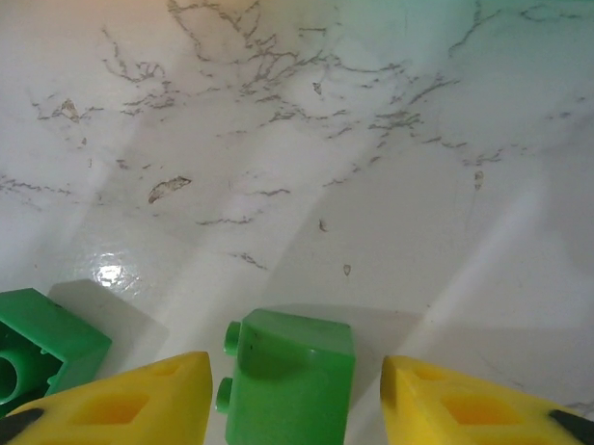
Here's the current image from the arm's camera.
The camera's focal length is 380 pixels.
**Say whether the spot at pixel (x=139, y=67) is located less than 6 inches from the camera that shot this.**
Yes

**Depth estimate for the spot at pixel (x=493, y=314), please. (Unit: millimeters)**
105

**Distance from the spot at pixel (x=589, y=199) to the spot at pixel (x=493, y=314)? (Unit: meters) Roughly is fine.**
0.04

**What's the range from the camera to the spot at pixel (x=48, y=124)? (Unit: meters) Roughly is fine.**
0.12

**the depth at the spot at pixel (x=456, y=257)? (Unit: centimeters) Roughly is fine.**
11

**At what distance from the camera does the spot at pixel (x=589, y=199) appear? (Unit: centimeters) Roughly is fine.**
10

